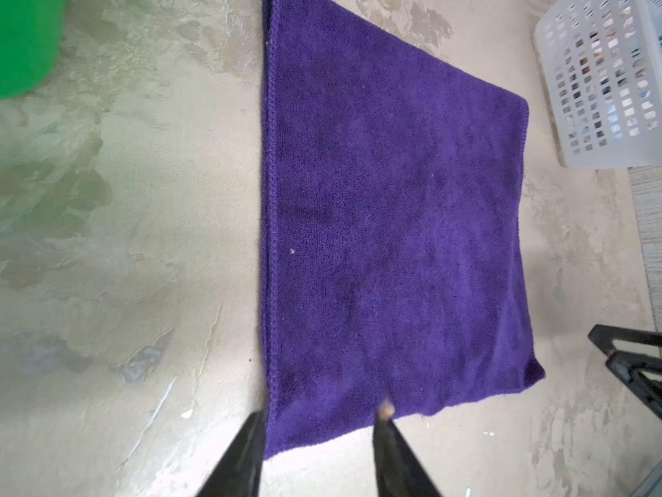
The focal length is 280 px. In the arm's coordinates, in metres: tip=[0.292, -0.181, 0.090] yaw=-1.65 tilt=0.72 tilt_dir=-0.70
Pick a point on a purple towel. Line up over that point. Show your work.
Purple towel: at (394, 311)
Spot straight below the gripper: (255, 345)
Error right in the image ~ 0.103 m
Error up in the image ~ 0.012 m
Image right, in the arm's axes = (cos(yaw), sin(yaw)) = (cos(-1.65), sin(-1.65)) = (-0.079, -0.997)
Image up, in the arm's axes = (-sin(yaw), cos(yaw)) = (0.997, -0.079)
Move = error right * image right + error up * image up = 0.103 * (-0.079, -0.997) + 0.012 * (0.997, -0.079) = (0.004, -0.104) m
Goal = tip + move = (0.292, -0.181) + (0.004, -0.104) = (0.296, -0.285) m
Length of the move = sqrt(0.004**2 + (-0.104)**2) = 0.104 m
Lined up before moving (within 0.02 m)? 0.104 >= 0.02, so no
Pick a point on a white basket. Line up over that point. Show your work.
White basket: at (626, 54)
Spot straight below the gripper: (255, 345)
Error right in the image ~ 0.368 m
Error up in the image ~ 0.250 m
Image right, in the arm's axes = (cos(yaw), sin(yaw)) = (cos(-1.65), sin(-1.65)) = (-0.079, -0.997)
Image up, in the arm's axes = (-sin(yaw), cos(yaw)) = (0.997, -0.079)
Move = error right * image right + error up * image up = 0.368 * (-0.079, -0.997) + 0.250 * (0.997, -0.079) = (0.220, -0.387) m
Goal = tip + move = (0.292, -0.181) + (0.220, -0.387) = (0.512, -0.568) m
Length of the move = sqrt(0.220**2 + (-0.387)**2) = 0.445 m
Lined up before moving (within 0.02 m)? 0.445 >= 0.02, so no
